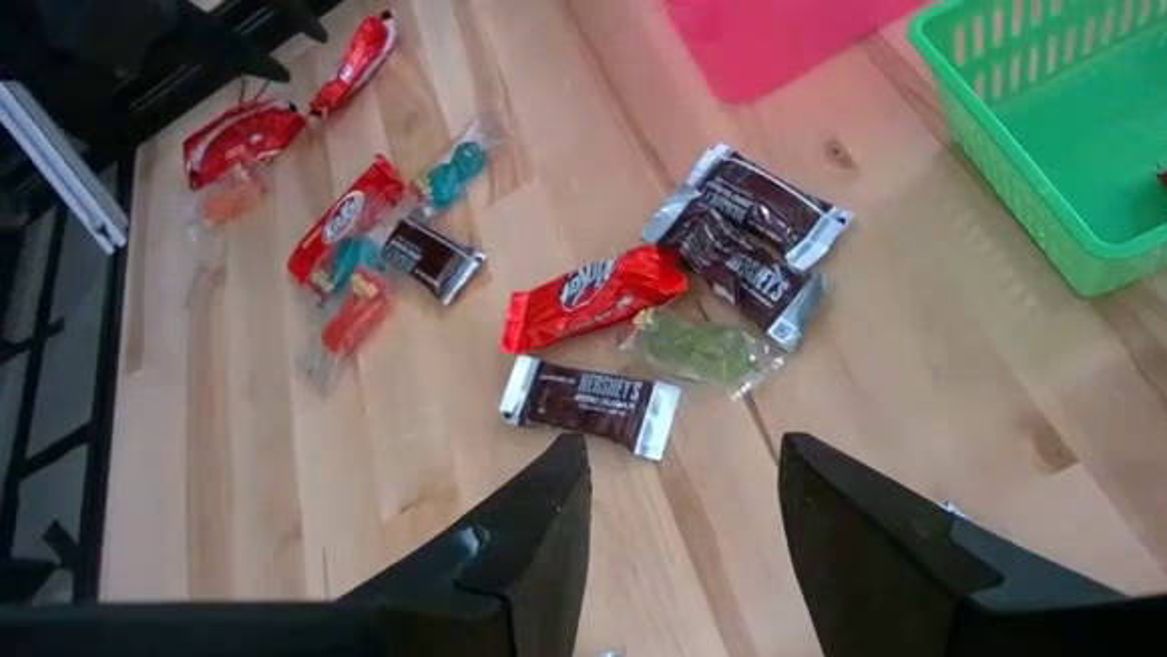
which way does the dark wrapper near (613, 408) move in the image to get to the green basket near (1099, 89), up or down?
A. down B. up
B

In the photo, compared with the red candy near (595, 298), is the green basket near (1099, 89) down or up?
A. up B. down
A

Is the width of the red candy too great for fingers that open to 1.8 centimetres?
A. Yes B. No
A

